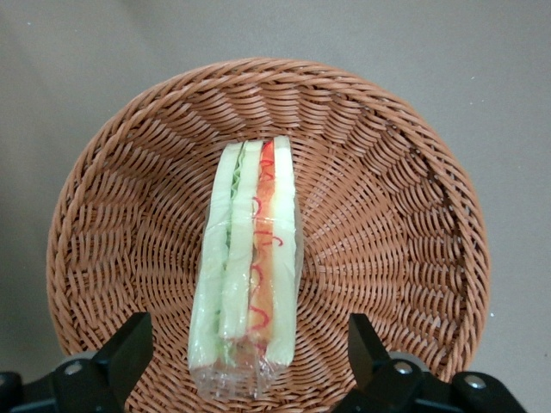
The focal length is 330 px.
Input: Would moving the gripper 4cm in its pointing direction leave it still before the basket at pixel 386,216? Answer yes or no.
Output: Yes
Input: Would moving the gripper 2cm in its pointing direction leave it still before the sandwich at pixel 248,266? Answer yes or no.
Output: No
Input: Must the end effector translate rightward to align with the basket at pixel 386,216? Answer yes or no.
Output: Yes
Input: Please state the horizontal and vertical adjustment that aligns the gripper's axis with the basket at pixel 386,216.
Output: 9.6cm right, 3.3cm up
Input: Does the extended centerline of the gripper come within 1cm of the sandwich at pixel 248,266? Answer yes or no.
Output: No
